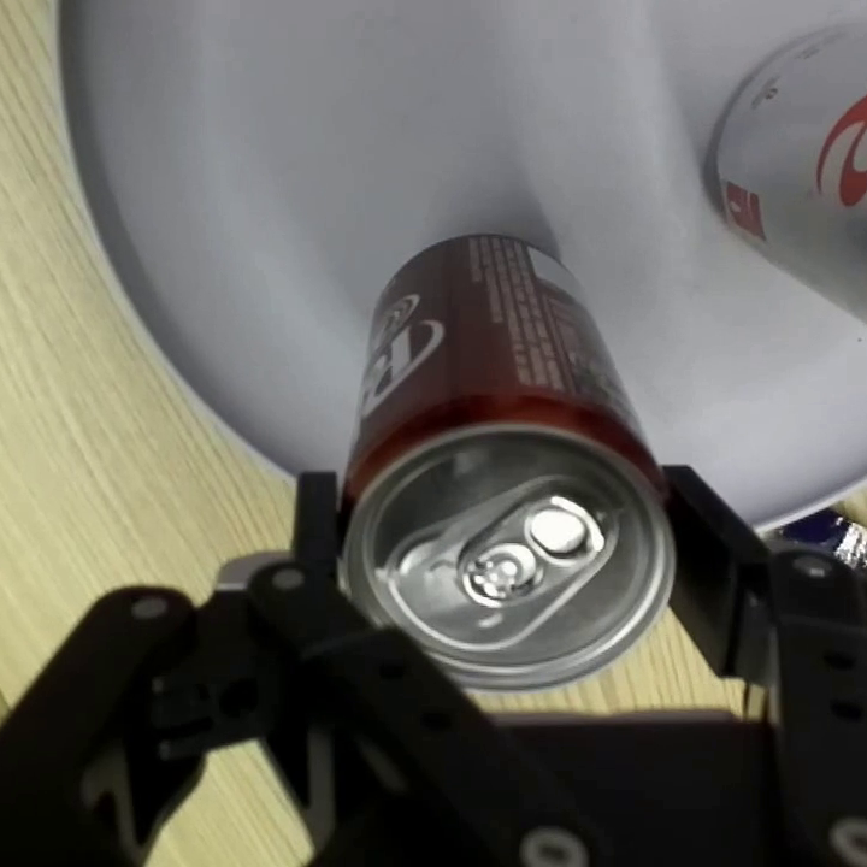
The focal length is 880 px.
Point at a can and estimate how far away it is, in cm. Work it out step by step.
Position in the image: (511, 543)
Edges: (349, 462), (655, 462)
Apparent span = 655 - 349 = 306 px
Actual span ~ 5.0 cm
Depth = focal length * actual span / apparent span = 880 * 5.0 / 306 = 14.4 cm
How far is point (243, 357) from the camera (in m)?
0.26
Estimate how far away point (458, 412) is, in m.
0.14
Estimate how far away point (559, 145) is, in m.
0.23
